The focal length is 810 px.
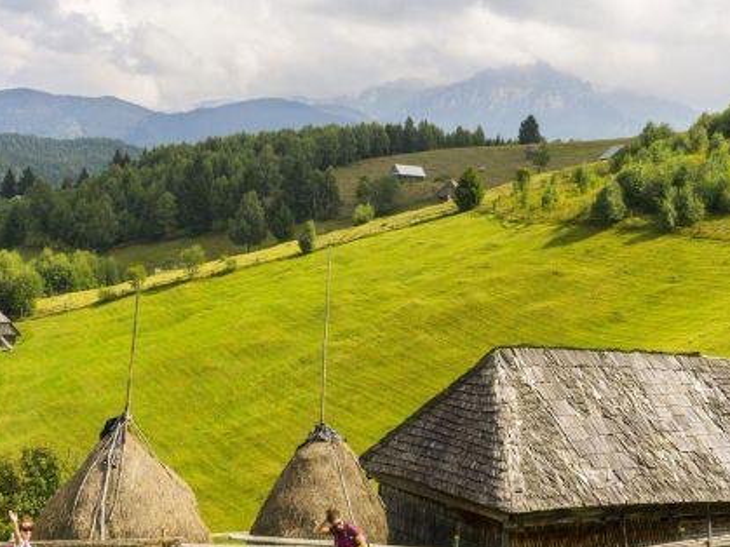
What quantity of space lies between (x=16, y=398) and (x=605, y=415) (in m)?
57.4

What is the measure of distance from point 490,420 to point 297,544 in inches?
220

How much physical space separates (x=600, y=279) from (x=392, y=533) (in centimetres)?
5434

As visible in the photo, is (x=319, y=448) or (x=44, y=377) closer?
(x=319, y=448)

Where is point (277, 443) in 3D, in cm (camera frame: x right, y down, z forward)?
(-569, 1111, 5272)

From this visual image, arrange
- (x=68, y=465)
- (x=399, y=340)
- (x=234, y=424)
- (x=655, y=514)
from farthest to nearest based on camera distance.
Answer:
1. (x=399, y=340)
2. (x=234, y=424)
3. (x=68, y=465)
4. (x=655, y=514)

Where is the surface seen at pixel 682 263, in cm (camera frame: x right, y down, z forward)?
(2816, -82, 7246)

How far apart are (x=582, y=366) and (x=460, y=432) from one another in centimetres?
421

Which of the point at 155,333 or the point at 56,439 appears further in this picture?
the point at 155,333

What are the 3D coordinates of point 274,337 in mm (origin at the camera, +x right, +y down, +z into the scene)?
(-8121, 5726, 72514)

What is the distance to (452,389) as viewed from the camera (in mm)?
22178

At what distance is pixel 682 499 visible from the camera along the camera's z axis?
64.4 ft

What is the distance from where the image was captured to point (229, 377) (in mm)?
65247

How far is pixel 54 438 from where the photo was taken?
188 feet

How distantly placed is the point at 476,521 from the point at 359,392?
38.9m

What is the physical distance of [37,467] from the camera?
40.1 meters

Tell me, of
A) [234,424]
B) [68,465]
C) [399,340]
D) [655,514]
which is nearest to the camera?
[655,514]

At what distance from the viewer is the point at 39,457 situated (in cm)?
4060

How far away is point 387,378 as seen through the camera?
60.0 metres

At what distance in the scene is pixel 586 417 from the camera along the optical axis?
2081 cm

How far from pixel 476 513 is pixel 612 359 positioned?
21.8 ft

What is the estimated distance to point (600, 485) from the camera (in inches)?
752

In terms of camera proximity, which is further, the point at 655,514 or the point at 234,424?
the point at 234,424
